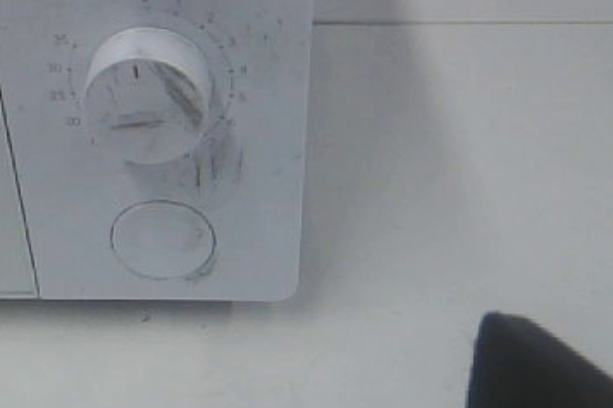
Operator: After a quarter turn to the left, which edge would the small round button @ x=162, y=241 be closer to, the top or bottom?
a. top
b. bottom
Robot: b.
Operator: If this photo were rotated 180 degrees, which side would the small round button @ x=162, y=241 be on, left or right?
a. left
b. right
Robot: b.
